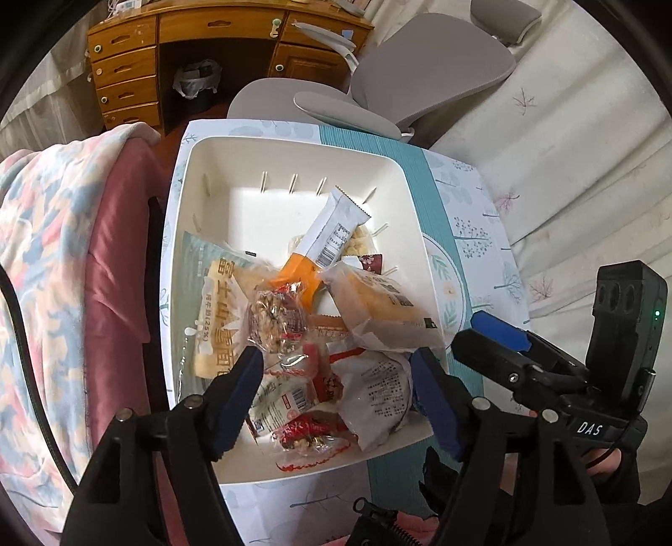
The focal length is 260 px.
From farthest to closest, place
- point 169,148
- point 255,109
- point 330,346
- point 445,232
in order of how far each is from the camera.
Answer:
point 169,148
point 255,109
point 445,232
point 330,346

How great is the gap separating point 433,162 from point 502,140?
203 mm

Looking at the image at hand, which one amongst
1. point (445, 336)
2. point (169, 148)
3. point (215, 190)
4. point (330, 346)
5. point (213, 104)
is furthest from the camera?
point (213, 104)

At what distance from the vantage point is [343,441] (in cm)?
18.8

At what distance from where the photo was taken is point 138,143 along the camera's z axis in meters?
0.403

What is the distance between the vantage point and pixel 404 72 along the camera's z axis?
502 mm

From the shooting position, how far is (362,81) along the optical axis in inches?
25.95

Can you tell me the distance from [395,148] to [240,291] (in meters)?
0.396

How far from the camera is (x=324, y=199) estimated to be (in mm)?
335

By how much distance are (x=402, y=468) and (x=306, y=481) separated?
0.129 m

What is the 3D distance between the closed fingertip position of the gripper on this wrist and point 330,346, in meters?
0.075

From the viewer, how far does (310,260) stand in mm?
248

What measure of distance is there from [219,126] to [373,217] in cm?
27.8

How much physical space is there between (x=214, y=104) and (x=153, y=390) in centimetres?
142.1

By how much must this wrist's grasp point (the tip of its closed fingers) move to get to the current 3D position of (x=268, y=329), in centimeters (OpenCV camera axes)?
(-5.2, 0.1, 6.9)

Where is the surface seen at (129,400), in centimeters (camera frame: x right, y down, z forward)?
(-38.1, 21.6, 33.2)

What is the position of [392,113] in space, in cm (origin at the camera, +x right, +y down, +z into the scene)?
(14.8, -43.2, 53.9)

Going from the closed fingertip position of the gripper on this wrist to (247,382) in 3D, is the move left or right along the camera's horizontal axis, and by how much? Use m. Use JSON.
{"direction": "left", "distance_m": 0.033}

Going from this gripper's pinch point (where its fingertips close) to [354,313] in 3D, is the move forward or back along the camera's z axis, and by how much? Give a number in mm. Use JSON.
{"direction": "forward", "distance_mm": 70}

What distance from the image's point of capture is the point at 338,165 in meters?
0.288

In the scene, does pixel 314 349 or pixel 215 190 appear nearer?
pixel 314 349

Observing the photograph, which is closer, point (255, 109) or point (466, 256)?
point (466, 256)

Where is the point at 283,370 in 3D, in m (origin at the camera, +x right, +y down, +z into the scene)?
(-0.040, 0.069, 0.197)

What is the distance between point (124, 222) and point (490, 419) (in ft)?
1.969

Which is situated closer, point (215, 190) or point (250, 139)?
point (250, 139)

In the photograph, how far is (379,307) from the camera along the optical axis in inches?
7.98

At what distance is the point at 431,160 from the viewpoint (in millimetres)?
466
